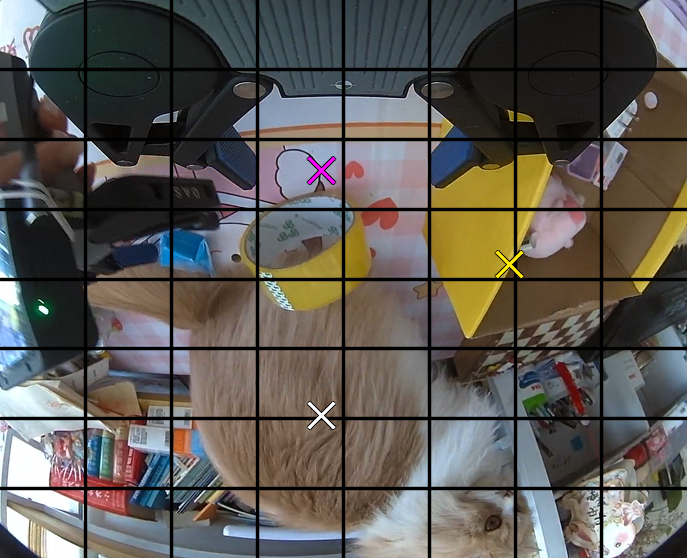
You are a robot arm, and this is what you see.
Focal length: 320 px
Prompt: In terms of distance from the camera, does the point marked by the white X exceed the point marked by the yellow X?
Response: Yes

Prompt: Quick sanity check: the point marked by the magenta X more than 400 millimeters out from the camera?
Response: No

